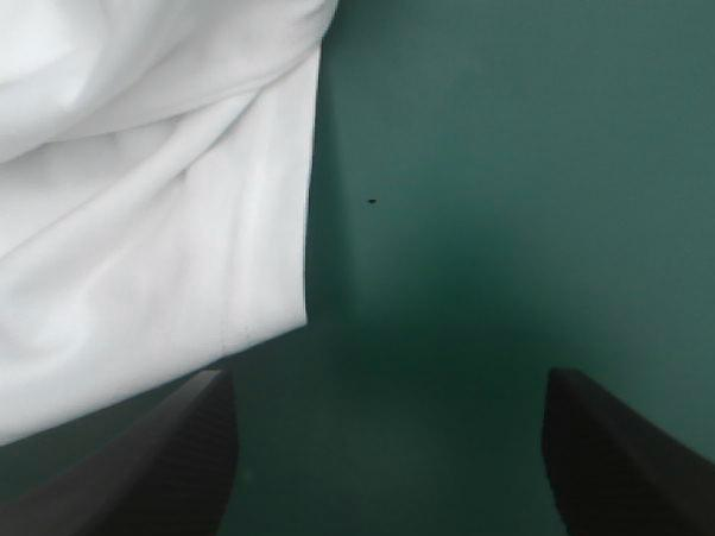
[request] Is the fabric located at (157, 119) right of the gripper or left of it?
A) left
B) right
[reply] A
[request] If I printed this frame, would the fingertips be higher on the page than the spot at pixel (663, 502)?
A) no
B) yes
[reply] B
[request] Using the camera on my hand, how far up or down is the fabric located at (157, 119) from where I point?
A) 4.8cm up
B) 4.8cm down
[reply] A
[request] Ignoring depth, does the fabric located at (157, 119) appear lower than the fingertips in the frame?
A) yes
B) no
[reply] B
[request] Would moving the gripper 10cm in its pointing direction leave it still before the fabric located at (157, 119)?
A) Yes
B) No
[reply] B
